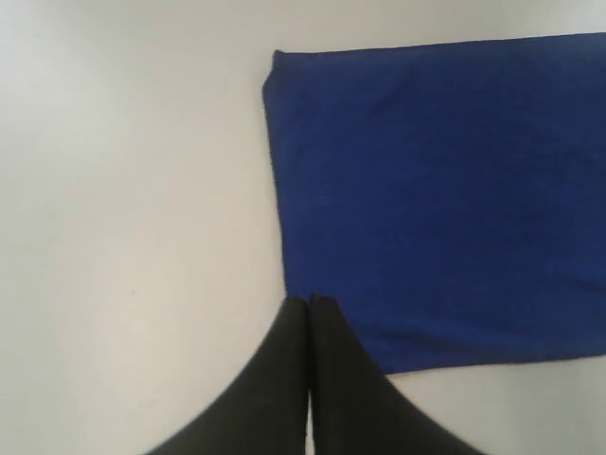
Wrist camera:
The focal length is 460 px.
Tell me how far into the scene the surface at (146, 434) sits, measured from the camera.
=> 35.4 centimetres
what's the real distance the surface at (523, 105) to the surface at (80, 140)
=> 39.8 centimetres
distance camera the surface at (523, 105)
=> 41.9 centimetres
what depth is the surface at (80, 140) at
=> 42.3 centimetres
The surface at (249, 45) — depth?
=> 45.5 centimetres
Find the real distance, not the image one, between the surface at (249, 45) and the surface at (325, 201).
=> 17.9 centimetres
